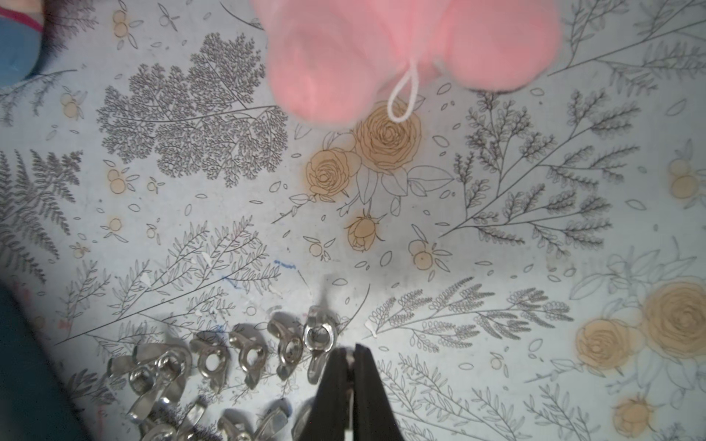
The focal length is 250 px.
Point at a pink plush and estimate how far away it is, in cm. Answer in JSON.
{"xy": [344, 48], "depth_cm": 6.7}
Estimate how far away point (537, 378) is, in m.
0.138
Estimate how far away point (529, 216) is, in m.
0.137
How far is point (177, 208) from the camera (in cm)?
16.0
